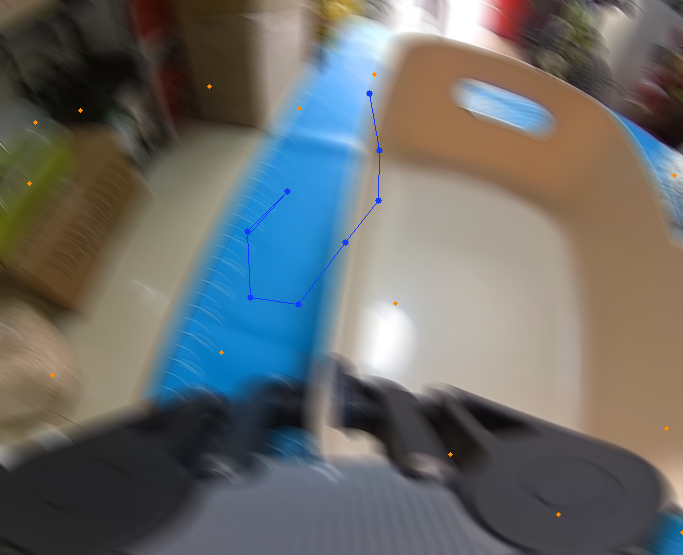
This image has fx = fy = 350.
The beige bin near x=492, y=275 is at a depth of 25.3 centimetres.
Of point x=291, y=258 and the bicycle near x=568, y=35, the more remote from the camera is the bicycle near x=568, y=35.
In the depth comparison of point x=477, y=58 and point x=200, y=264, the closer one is point x=477, y=58.
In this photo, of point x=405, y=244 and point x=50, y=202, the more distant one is point x=50, y=202.
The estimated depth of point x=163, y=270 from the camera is 72.9 centimetres.
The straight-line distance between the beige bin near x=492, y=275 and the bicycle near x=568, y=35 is 99.0 centimetres.
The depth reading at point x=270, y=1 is 65.2 centimetres.
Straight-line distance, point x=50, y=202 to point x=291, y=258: 63.6 centimetres.
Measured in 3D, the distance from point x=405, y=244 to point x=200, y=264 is 60.9 centimetres.
